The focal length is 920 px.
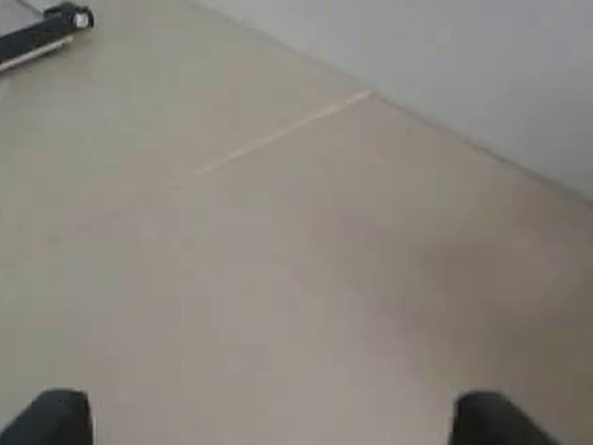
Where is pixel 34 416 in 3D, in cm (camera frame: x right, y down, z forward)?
(-3.0, 2.2, 10.5)

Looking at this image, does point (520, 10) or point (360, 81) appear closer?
point (520, 10)

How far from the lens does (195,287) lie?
554mm

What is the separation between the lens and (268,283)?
54.1 centimetres

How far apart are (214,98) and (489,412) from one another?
0.683m

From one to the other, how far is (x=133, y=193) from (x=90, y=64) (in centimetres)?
29.2

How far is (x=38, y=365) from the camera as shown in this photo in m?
0.525

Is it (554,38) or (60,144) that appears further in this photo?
(60,144)

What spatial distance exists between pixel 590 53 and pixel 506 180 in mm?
113

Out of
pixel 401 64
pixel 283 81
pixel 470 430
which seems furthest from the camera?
pixel 283 81

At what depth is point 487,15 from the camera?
53.9 centimetres

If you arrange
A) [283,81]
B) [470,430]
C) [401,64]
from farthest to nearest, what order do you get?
[283,81]
[401,64]
[470,430]

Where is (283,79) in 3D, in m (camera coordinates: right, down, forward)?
(-0.011, -0.120, 0.771)

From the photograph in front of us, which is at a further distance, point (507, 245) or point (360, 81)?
point (360, 81)

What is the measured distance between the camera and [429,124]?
0.650m

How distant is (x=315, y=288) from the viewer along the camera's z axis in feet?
1.725

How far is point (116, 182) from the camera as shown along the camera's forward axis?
688 millimetres

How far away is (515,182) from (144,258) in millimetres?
237

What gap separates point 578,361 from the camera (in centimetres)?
43.4

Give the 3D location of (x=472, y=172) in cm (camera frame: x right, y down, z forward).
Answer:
(11.1, -3.2, 58.8)

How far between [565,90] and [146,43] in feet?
1.710

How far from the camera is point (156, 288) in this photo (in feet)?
1.843

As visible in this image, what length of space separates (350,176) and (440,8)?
0.123 meters
